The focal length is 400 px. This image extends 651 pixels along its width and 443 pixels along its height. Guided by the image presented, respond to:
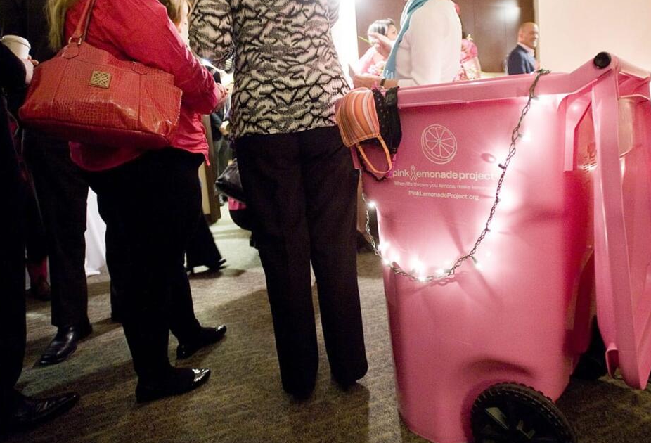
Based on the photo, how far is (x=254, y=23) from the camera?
1.02 metres

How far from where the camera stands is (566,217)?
753mm

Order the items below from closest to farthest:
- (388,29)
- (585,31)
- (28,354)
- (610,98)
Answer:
(610,98)
(585,31)
(28,354)
(388,29)

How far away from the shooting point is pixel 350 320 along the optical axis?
1.18 m

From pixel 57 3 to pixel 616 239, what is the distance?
1334 mm

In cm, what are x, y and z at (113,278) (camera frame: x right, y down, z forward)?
(-60, 16, 123)

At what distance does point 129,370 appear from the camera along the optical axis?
1.57m

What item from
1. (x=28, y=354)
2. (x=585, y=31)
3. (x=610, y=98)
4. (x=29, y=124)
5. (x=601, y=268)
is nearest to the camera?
(x=610, y=98)

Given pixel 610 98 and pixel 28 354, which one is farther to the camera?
pixel 28 354

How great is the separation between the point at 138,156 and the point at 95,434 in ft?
2.60

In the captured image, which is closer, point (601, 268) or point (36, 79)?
point (601, 268)

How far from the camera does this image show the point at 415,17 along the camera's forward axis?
129 cm

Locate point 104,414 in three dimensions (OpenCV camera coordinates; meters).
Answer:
(-0.65, 0.57, 1.32)

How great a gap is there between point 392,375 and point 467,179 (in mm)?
756

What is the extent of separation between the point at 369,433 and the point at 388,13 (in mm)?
5071

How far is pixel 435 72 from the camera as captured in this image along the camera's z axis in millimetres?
1258

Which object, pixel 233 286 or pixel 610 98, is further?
pixel 233 286

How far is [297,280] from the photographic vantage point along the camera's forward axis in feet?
3.74

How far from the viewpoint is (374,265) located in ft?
8.02

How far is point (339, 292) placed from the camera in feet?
3.79

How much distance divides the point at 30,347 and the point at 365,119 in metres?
1.80

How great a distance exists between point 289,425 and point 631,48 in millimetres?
1424

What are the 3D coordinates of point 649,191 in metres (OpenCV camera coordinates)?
(0.83, -0.08, 0.95)
